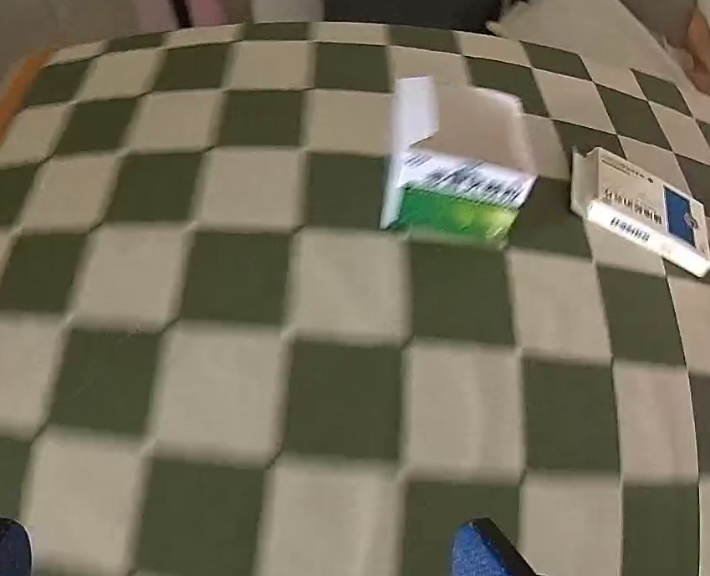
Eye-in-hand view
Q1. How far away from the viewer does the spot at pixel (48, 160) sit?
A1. 38.8 centimeters

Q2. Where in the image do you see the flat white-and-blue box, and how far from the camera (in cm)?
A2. (640, 211), 39.1 centimeters

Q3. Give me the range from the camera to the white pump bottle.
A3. I can't see the white pump bottle here.

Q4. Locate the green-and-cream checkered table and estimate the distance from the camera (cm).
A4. (235, 422), 28.8 centimeters

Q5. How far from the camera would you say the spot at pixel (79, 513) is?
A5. 24.8 centimeters

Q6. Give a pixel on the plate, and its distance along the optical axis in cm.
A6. This image doesn't seem to have a plate in it.

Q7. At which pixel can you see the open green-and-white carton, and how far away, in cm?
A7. (461, 180), 32.4 centimeters

